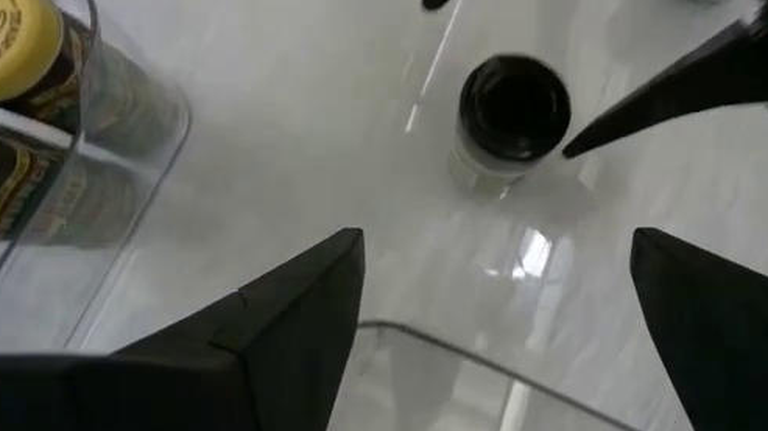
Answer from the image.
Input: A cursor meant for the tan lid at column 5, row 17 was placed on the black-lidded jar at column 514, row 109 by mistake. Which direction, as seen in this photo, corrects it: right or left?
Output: Left.
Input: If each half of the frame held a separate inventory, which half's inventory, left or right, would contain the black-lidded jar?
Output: Right.
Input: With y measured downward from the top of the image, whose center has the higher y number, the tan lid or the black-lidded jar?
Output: The black-lidded jar.
